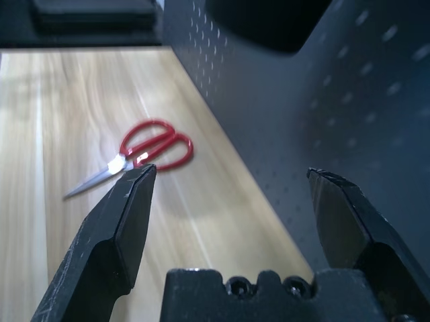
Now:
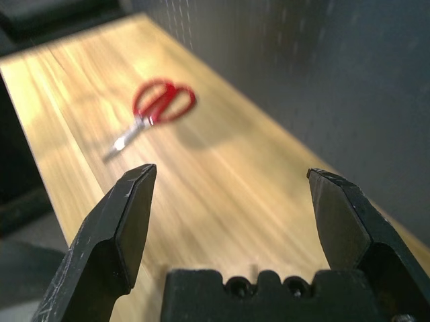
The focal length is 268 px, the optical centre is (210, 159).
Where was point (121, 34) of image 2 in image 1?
[140, 60]
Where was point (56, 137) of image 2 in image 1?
[23, 152]
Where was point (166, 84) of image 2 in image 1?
[167, 128]
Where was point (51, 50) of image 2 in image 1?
[62, 54]
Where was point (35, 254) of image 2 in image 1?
out of view
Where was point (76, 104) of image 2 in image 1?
[63, 121]
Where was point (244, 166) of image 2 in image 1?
[222, 252]
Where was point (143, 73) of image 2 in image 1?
[147, 109]
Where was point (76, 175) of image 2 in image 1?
[26, 207]
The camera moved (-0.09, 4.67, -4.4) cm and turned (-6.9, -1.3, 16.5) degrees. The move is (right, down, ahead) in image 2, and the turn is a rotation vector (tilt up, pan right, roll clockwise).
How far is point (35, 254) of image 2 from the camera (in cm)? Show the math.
Same point in image 1: out of view, so can't triangulate
Depth ≈ 36.2 cm
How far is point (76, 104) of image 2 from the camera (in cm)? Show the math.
Same point in image 1: (63, 121)
Lens distortion: small
Corrected for the turn = (63, 121) rotated by (6.9, 1.3, -16.5) degrees = (59, 132)
Parallax in y = 132 - 104 = 28 px
Pixels from centre = 132 - 159 = -27 px
Depth = (focal length × move down - pixels from centre × move ahead) / parallax = (268 × 4.67 - (-27) × (-4.4)) / 28 = (1251.56 - 118.8) / 28 = 1132.76 / 28 = 40.5 cm
